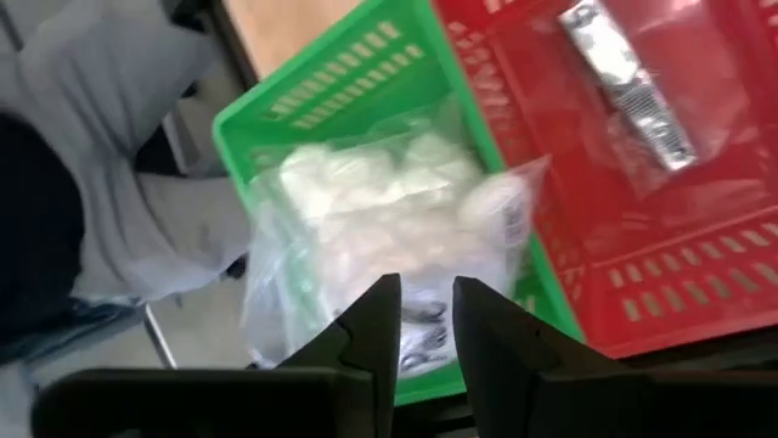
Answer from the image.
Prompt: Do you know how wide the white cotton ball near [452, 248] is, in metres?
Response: 0.01

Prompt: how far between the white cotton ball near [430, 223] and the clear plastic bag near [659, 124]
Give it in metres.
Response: 0.10

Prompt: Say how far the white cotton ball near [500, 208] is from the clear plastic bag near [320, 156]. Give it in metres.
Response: 0.08

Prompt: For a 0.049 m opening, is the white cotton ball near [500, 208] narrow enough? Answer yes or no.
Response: Yes

